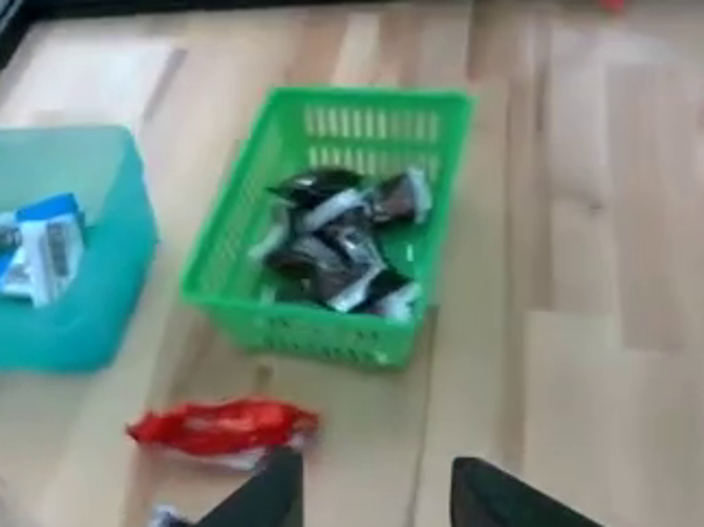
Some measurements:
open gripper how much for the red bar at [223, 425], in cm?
2.6 cm
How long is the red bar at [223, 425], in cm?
8.5 cm
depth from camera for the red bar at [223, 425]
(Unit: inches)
12.7 in
